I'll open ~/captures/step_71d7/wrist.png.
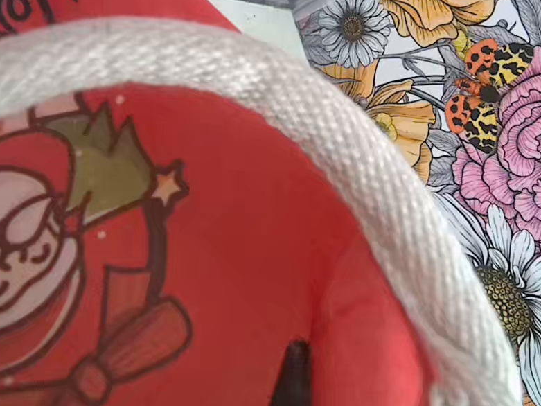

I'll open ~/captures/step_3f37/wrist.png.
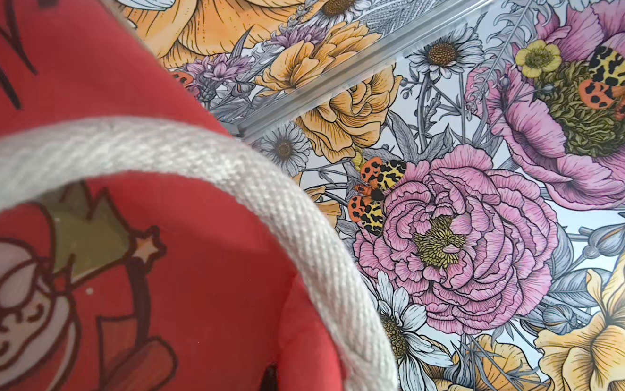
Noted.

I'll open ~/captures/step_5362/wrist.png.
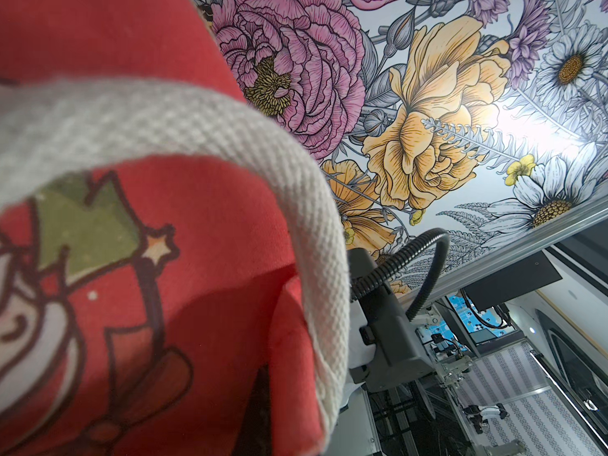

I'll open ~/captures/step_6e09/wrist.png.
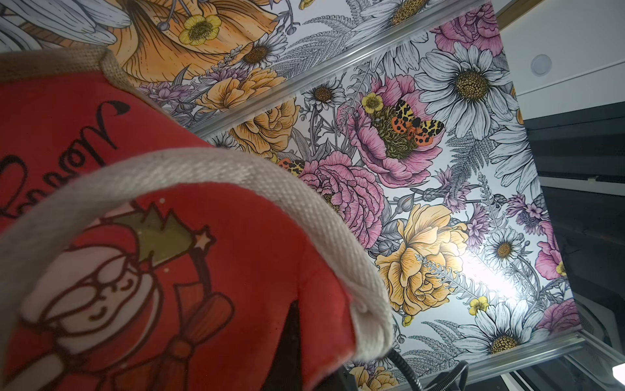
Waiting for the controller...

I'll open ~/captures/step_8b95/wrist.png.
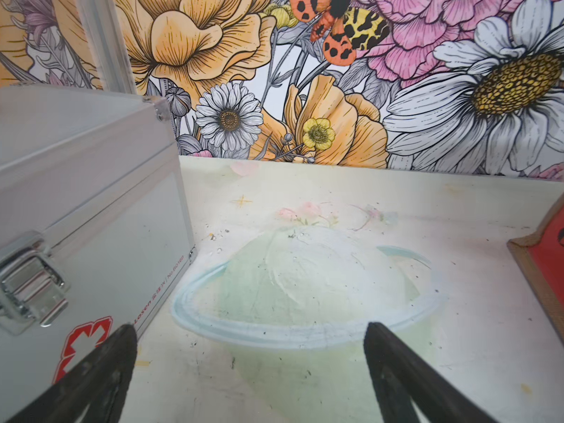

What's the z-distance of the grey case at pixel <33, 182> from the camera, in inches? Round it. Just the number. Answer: 4
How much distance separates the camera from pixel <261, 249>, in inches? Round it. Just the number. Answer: 11
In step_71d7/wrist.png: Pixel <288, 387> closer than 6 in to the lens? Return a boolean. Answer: true
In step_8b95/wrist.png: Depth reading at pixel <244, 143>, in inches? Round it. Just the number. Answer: 18
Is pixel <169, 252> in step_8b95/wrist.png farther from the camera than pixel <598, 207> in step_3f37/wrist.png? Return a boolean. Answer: false
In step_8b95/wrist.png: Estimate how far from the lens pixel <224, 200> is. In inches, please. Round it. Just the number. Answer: 13
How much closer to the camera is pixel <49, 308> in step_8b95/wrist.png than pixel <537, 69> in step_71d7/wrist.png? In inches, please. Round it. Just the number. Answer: 20
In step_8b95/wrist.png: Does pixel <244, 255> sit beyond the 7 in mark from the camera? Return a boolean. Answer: true
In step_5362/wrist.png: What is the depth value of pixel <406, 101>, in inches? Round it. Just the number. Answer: 23
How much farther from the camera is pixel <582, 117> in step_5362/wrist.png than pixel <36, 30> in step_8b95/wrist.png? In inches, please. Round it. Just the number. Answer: 15
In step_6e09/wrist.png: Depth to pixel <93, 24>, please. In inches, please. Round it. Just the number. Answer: 10
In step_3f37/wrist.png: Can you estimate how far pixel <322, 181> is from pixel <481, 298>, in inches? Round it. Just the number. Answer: 15
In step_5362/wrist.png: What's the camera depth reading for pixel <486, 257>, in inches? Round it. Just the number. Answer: 32
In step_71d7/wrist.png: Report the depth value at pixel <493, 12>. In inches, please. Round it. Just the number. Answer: 24
